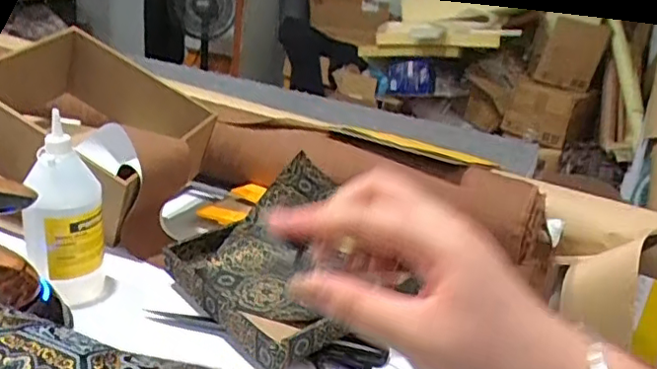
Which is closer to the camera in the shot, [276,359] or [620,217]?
[276,359]

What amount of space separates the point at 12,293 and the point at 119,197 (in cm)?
17.9

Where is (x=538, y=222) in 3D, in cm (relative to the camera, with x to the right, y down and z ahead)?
(27.5, 5.0, 78.1)

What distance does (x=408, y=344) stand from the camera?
0.927 ft

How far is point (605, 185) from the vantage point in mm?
2221

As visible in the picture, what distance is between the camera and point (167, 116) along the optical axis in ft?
2.821

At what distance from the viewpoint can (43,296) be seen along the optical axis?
0.541 metres

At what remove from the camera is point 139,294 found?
0.665 m

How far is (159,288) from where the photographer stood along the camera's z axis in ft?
2.202

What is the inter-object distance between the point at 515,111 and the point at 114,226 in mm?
1720

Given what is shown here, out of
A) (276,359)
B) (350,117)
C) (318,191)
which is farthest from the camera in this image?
(350,117)

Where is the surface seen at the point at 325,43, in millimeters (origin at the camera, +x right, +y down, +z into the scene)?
(-15, -598, 2530)

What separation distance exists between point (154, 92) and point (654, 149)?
64.87 inches

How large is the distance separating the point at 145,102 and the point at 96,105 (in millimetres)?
102

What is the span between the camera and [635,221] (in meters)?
0.837

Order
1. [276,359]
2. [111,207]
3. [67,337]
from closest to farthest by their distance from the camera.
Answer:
[67,337] < [276,359] < [111,207]

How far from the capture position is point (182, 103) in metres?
0.831

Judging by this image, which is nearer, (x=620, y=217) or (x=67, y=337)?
(x=67, y=337)

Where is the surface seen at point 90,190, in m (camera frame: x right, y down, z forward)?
(-0.246, 0.007, 0.614)

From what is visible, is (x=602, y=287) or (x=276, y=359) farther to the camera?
(x=602, y=287)

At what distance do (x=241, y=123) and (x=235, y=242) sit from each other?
263 millimetres

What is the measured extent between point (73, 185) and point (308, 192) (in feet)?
0.962

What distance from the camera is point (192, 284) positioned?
0.618 meters
